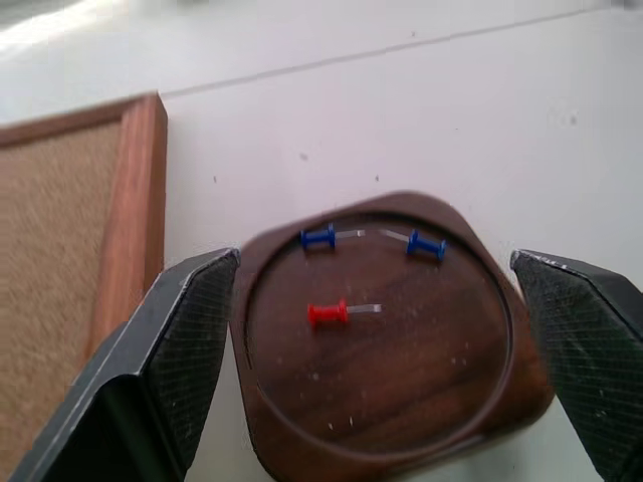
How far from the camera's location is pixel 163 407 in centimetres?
6.1

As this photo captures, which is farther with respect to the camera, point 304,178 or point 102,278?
point 304,178

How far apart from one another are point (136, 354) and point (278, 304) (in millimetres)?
74

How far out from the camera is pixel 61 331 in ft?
0.437

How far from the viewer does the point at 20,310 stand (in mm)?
140

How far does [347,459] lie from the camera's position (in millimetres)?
101

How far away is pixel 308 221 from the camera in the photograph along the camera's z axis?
0.498 feet

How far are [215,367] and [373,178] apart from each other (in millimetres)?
116

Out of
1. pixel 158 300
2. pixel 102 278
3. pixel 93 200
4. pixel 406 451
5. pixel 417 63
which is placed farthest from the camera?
pixel 417 63

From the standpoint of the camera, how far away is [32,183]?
0.605ft

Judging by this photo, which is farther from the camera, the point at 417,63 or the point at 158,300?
the point at 417,63

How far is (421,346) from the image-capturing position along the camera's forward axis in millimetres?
118

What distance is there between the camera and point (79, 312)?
0.449ft

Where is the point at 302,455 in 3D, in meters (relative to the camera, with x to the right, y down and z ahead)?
(-0.004, 0.056, 0.102)

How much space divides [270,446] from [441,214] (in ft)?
0.318

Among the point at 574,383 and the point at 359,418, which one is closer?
the point at 574,383

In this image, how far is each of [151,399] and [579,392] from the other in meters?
0.077

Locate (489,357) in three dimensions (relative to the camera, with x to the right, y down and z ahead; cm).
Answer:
(4.9, 3.4, 11.4)

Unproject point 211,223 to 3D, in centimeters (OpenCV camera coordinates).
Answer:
(-4.5, -0.7, 16.9)

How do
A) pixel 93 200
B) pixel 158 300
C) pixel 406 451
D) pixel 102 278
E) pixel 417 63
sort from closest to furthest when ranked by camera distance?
pixel 158 300
pixel 406 451
pixel 102 278
pixel 93 200
pixel 417 63

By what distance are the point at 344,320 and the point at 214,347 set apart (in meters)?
0.050

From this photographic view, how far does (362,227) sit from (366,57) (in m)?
0.145

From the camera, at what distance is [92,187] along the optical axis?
17.8 cm
